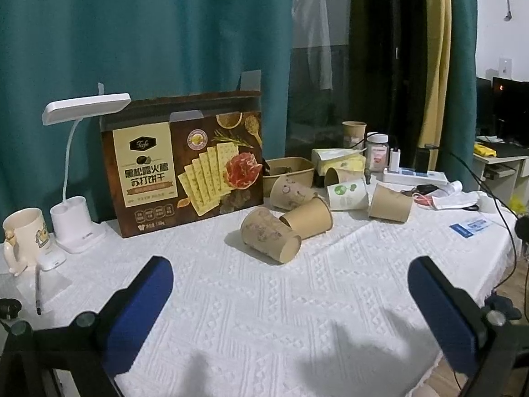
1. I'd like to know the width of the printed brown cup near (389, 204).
about 60 millimeters
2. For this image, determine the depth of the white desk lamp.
about 429 millimeters
